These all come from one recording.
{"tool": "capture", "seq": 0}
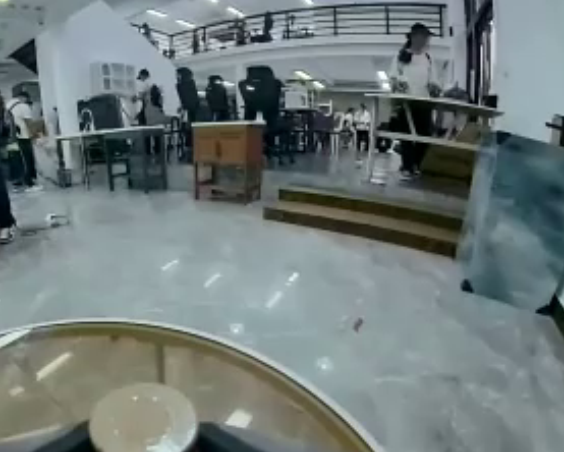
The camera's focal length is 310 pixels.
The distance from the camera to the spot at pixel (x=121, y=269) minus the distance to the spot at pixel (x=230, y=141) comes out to -4 feet.
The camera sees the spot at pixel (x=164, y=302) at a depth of 4 feet.
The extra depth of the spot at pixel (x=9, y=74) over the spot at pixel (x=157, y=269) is 8 feet.
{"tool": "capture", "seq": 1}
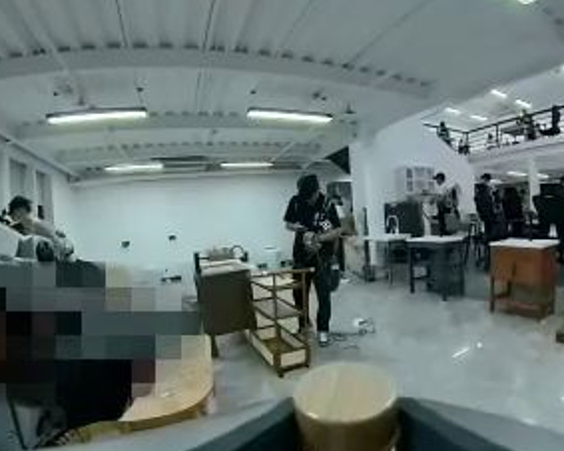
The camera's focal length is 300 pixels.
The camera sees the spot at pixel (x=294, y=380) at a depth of 7 feet.
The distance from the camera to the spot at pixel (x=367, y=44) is 9 feet.
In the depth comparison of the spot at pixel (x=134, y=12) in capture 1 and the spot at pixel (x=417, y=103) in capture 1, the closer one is the spot at pixel (x=134, y=12) in capture 1.
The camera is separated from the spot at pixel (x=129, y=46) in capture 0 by 15 feet.
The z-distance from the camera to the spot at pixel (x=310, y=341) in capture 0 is 4 feet.
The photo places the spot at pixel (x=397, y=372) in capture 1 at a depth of 6 feet.
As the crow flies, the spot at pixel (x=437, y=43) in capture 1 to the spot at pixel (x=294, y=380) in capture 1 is 11 feet.
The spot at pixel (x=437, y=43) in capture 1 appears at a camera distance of 8 feet.
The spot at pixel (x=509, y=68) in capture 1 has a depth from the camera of 8 feet.
